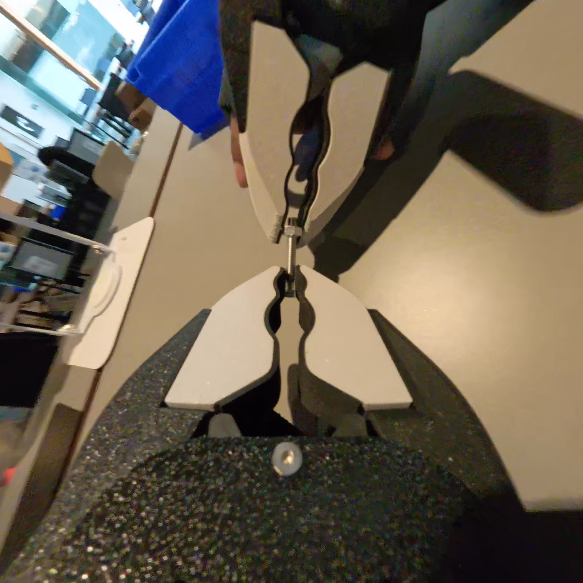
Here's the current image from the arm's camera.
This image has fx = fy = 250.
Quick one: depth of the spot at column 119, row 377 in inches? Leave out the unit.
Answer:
11.1
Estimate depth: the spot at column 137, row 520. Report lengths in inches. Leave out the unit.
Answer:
1.6
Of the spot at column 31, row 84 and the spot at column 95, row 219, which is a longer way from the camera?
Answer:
spot at column 31, row 84
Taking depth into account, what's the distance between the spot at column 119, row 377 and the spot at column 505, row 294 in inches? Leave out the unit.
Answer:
13.9
